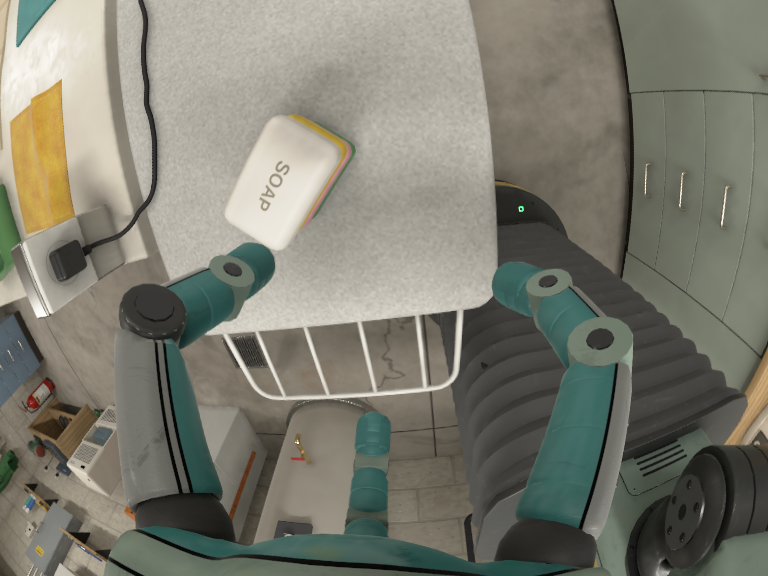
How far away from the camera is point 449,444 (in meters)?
1.761

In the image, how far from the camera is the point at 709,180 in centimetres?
55.0

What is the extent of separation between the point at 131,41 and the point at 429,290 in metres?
0.443

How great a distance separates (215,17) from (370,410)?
165.2 centimetres

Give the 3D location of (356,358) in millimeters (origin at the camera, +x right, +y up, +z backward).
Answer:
(-129, -330, -1474)

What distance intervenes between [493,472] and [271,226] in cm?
33.2

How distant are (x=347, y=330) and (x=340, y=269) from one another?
1.115m

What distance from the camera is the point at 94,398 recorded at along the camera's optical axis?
1.890 m

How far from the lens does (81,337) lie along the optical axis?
1570mm

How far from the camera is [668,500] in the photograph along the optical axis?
150mm

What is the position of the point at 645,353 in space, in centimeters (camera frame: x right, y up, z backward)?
(36.4, -9.1, -33.6)

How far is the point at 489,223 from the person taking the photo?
0.289 m

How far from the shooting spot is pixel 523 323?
0.462 m

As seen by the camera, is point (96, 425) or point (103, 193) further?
point (96, 425)

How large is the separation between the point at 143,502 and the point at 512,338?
0.458 m

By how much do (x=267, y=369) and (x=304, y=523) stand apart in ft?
2.646

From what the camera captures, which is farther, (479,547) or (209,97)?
(479,547)

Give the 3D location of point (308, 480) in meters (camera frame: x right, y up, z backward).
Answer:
(-0.313, -0.798, -1.142)

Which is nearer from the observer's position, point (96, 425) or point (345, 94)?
point (345, 94)

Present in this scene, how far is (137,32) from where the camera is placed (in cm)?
19.5

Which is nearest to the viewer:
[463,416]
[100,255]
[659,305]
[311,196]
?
[311,196]

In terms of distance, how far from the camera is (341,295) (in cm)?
32.8

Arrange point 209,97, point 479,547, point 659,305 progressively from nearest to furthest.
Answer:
point 209,97
point 479,547
point 659,305
